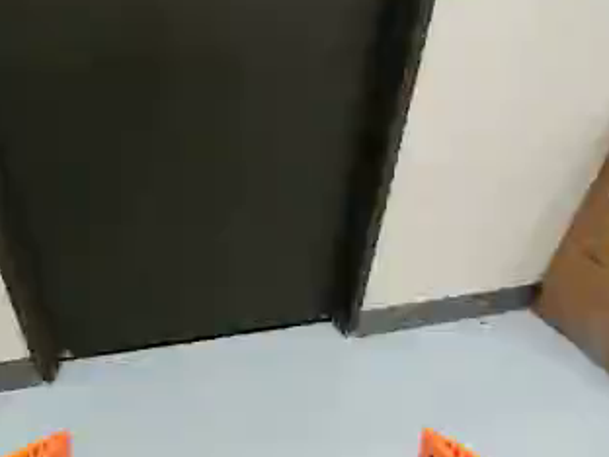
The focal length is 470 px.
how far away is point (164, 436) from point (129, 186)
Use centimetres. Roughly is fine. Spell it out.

sixty-one centimetres

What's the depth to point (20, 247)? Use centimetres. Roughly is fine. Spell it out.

one hundred three centimetres

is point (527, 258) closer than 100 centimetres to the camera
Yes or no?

no

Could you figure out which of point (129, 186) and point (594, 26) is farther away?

point (594, 26)

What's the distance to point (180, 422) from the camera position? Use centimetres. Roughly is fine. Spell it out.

one hundred seven centimetres

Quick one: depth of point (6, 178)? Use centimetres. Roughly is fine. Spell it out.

ninety-nine centimetres

